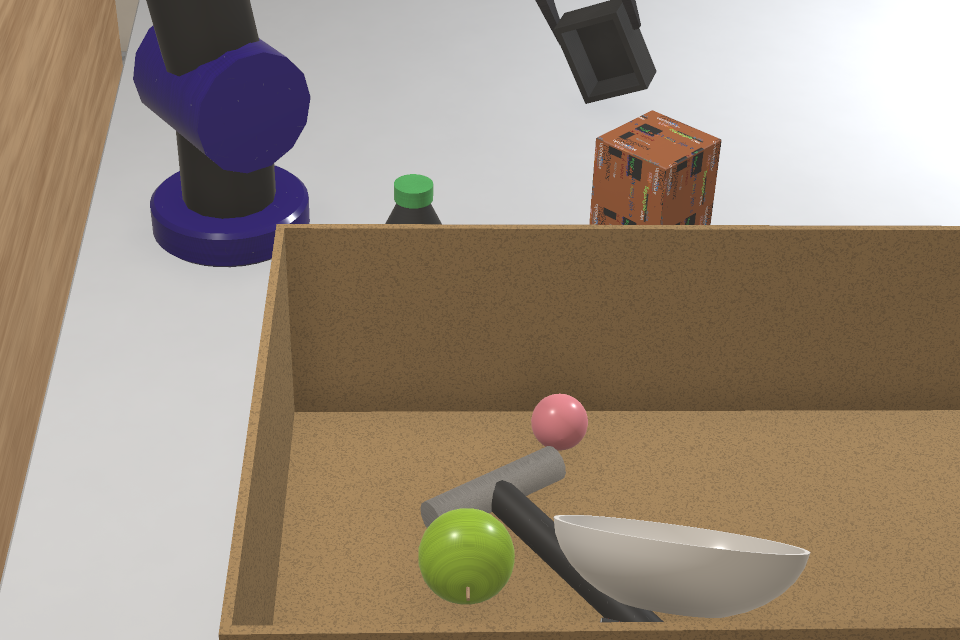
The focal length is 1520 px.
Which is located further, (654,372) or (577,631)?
(654,372)

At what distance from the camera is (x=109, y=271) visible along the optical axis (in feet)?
4.409

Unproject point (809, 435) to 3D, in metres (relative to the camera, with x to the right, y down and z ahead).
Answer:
(0.255, 0.089, 1.173)

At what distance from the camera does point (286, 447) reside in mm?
1104

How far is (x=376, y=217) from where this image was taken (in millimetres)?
1432

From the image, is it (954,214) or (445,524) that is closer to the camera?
(445,524)

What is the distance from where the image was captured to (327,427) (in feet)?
3.825

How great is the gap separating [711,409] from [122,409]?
0.462 metres

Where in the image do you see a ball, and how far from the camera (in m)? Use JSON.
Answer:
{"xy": [559, 421], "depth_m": 1.123}

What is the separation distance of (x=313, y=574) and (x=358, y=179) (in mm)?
553

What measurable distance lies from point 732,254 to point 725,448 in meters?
0.153

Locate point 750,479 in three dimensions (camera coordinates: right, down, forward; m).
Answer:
(0.201, 0.119, 1.128)

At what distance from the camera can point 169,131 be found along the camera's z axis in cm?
156.4

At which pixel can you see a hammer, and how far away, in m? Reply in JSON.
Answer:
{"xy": [530, 521], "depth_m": 1.049}

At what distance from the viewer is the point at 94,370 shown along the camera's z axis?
1.223 m

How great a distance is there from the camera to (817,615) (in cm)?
101.5

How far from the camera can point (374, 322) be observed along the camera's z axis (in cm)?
113.5

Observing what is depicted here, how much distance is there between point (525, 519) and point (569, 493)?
0.069 m

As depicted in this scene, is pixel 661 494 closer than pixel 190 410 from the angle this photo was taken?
Yes
